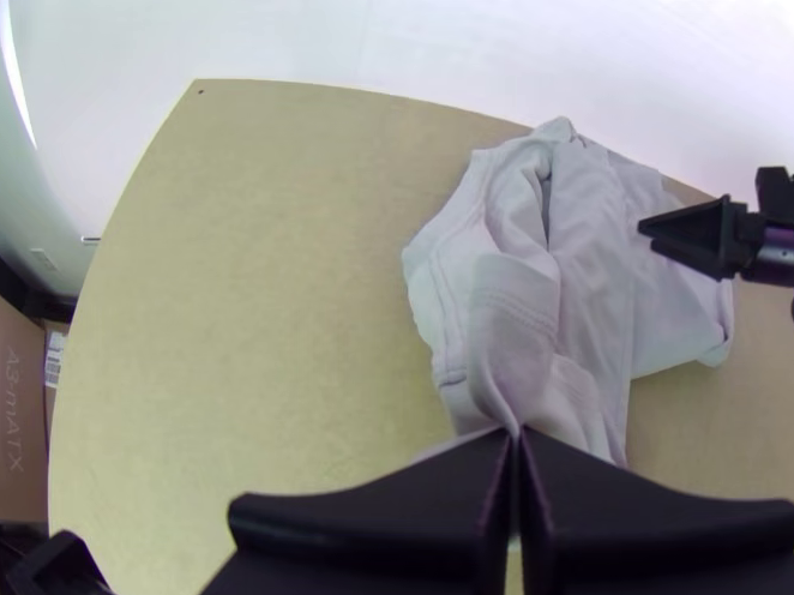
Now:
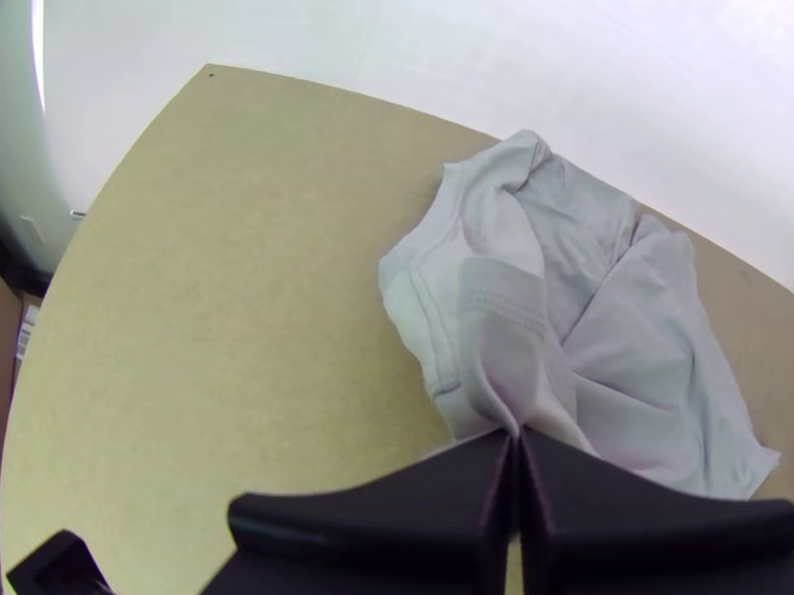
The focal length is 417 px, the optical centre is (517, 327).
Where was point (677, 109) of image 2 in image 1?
[696, 78]
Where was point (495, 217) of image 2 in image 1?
[518, 205]
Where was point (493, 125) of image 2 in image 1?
[509, 109]
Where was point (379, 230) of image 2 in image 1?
[399, 239]
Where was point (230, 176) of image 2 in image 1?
[237, 200]
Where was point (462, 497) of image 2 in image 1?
on the gripper
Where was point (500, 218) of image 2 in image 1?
[523, 206]
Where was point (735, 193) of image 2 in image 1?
[760, 158]
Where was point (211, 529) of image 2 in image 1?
hidden
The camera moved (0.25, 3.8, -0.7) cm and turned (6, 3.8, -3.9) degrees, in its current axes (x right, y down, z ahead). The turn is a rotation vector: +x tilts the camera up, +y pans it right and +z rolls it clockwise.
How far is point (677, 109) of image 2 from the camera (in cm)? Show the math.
Same point in image 1: (696, 78)
Lens distortion: too large to triangulate
Depth by eye: about 46.8 cm
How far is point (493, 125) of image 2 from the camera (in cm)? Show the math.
Same point in image 1: (509, 109)
Lens distortion: too large to triangulate
Depth by eye: about 48.6 cm
